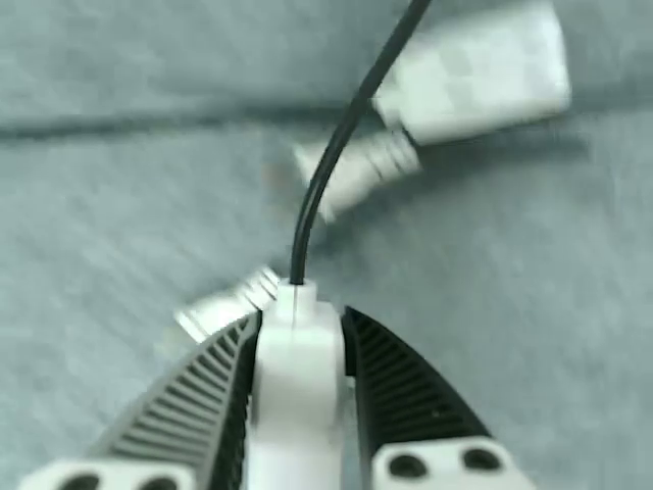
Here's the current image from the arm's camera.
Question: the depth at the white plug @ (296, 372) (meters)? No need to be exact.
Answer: 0.11 metres.

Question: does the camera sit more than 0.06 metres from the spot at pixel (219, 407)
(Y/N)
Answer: Y.

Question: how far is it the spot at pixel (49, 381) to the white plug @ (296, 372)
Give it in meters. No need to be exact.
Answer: 0.13 metres.

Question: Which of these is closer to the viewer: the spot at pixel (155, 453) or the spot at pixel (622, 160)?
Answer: The spot at pixel (155, 453).

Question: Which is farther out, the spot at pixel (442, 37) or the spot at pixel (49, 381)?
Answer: The spot at pixel (49, 381).

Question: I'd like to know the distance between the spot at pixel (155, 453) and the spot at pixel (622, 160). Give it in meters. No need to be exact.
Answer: 0.15 metres.

